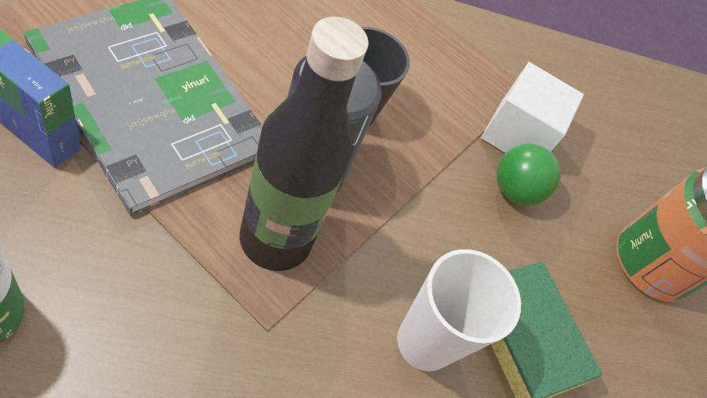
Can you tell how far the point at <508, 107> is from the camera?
60.3 cm
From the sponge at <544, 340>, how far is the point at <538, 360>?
1.8 cm
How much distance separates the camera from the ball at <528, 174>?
57.7 cm
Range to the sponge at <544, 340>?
52.2 cm
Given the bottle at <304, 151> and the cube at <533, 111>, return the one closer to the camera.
the bottle
